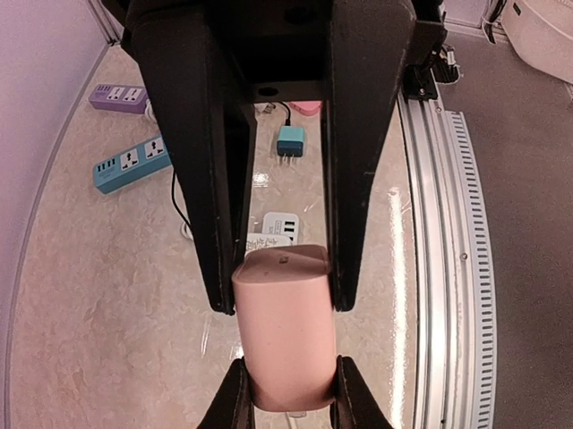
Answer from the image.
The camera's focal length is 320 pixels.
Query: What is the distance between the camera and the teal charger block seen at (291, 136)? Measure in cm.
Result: ~48.7 centimetres
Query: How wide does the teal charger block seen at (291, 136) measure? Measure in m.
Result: ~0.040 metres
